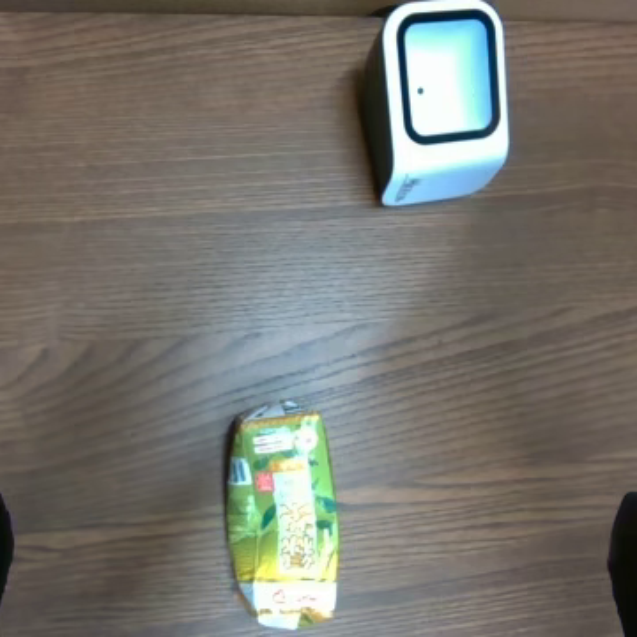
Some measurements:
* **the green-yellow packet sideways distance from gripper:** 0.013 m to the left
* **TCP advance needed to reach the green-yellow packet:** 0.204 m
